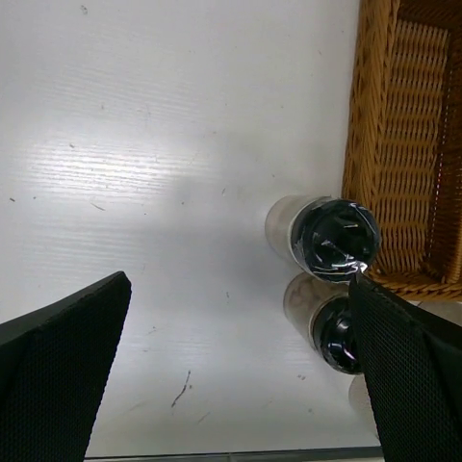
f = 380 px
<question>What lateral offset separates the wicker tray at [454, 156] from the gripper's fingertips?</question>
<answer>For the wicker tray: 20.1 cm right.</answer>
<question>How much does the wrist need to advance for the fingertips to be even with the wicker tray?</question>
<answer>That'd be 21.0 cm.</answer>
